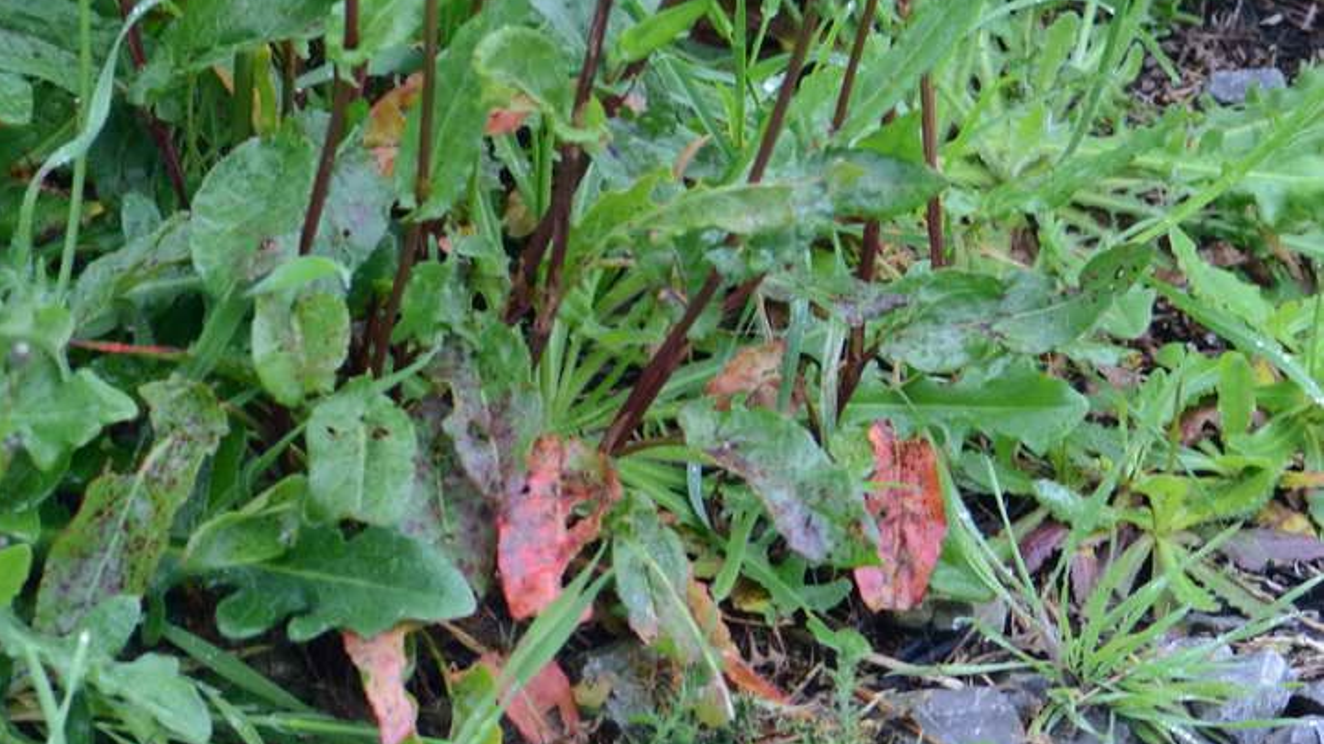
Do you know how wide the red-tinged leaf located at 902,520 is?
~24 millimetres
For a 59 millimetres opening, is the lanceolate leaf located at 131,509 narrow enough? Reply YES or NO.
YES
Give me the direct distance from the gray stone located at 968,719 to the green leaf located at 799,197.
~208 millimetres
